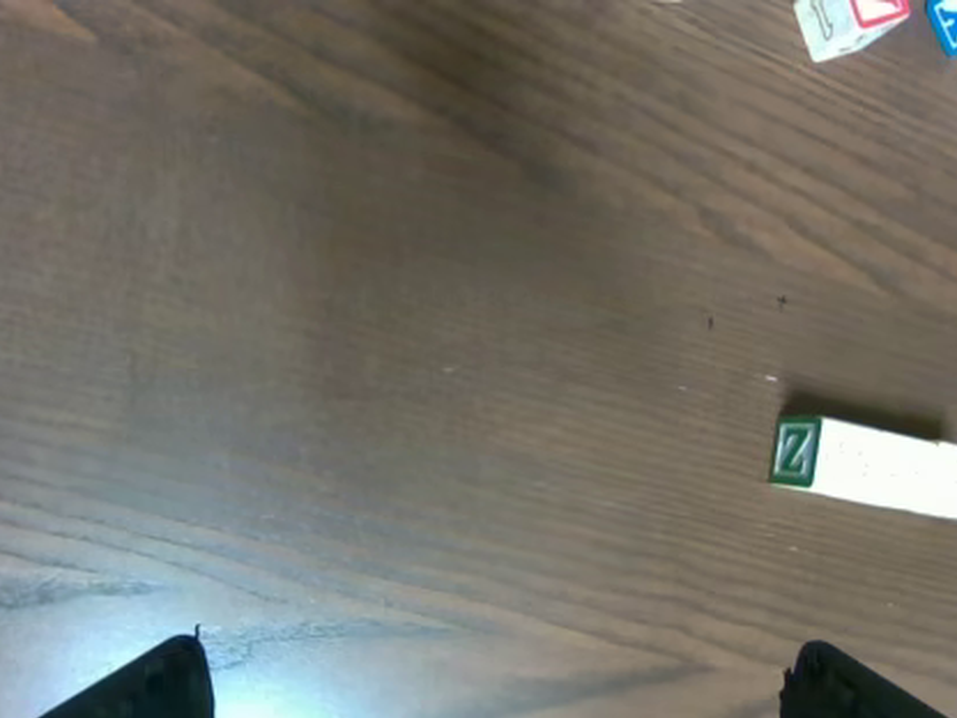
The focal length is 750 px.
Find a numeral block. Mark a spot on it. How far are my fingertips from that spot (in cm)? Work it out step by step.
Where the fingertips would meet: pixel (492, 680), depth ≈ 9.5 cm
Numeral block: pixel (859, 463), depth ≈ 30.4 cm
Ahead = object depth - fingertip depth = 30.4 - 9.5 = 20.9 cm
Right of the fingertips ≈ 14.8 cm
Down from the fingertips ≈ -1.4 cm
Distance = √(ahead² + right² + down²) = √(20.9² + 14.8² + (-1.4)²) = 25.6 cm
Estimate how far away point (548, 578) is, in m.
0.30
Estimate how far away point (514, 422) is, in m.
0.30
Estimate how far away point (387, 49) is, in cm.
28.9
